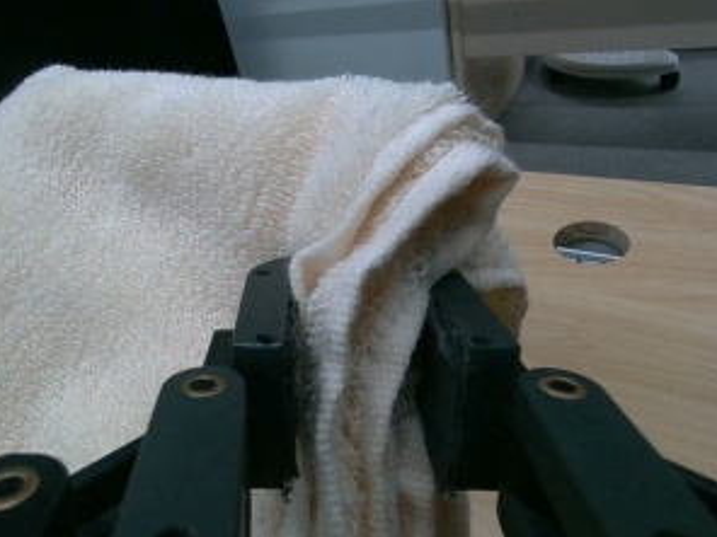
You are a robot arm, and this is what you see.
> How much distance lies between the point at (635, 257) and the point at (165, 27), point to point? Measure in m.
1.352
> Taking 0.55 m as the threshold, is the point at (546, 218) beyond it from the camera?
No
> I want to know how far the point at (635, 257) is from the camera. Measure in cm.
37.8
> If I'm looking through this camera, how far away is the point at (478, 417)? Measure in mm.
75
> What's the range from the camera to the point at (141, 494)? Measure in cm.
4.9
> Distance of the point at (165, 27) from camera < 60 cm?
No
